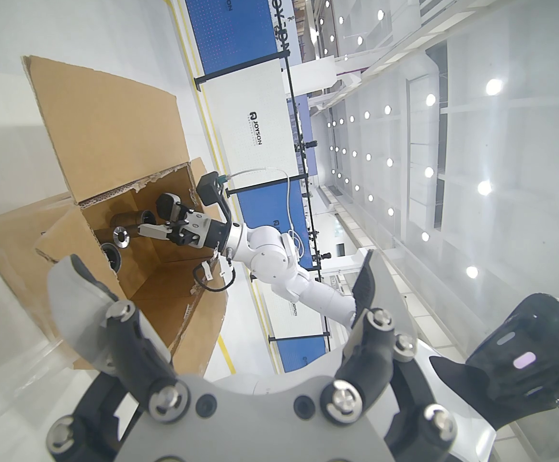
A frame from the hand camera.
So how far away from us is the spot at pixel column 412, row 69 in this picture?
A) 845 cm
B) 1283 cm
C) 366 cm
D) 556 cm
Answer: D
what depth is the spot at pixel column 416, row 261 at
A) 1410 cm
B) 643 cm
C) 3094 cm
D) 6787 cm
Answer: B
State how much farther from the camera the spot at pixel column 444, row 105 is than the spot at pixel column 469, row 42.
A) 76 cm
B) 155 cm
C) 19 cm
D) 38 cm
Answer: A
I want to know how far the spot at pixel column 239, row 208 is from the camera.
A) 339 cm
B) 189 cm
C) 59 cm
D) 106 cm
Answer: A
